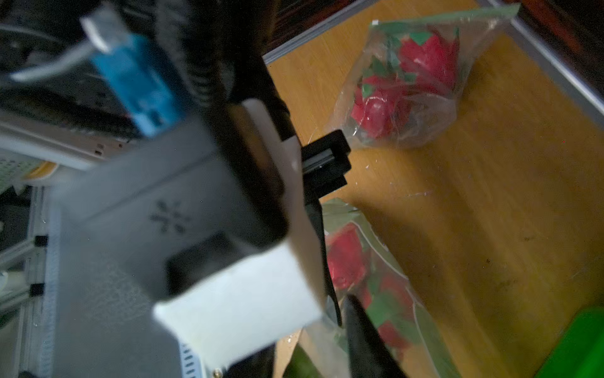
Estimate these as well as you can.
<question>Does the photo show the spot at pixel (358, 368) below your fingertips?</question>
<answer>Yes.</answer>
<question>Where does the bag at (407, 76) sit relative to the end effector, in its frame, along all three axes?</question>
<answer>Right by 16.5 centimeters, up by 8.4 centimeters, forward by 32.7 centimeters.</answer>
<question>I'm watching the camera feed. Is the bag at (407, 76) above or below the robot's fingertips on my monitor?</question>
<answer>Above.</answer>
